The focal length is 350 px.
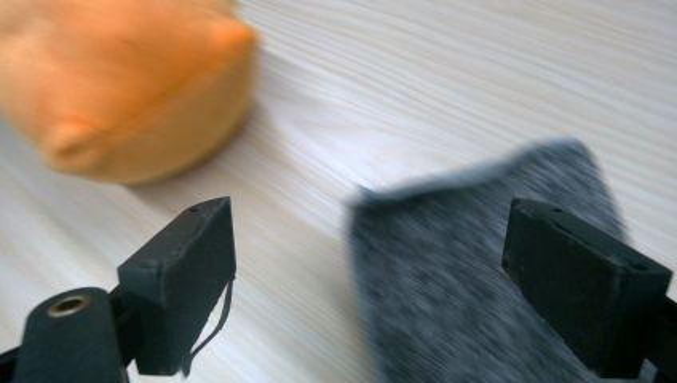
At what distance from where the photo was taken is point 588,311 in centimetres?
6.9

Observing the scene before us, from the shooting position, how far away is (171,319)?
2.63 inches

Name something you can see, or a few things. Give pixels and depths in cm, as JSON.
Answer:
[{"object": "grey knit cloth", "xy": [470, 270], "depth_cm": 15.7}]

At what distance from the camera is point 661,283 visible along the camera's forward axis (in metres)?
0.061

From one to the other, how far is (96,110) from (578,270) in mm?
182

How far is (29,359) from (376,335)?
125 millimetres

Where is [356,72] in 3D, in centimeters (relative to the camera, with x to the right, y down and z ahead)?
(1.4, -8.6, 24.9)

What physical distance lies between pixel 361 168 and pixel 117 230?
0.150m

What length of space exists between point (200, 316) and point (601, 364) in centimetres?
8.3

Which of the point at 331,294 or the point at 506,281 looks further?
the point at 331,294

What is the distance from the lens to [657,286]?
6.1 centimetres

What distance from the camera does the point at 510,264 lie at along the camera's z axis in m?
0.095

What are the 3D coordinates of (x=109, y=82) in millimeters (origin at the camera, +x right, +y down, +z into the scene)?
(-99, -48, 149)

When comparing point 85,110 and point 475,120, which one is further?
point 475,120

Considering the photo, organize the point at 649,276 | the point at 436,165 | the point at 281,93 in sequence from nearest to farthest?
the point at 649,276
the point at 436,165
the point at 281,93

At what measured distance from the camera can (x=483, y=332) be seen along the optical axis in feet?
0.477

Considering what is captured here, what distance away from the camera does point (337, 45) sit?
0.862ft

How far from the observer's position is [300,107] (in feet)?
0.778
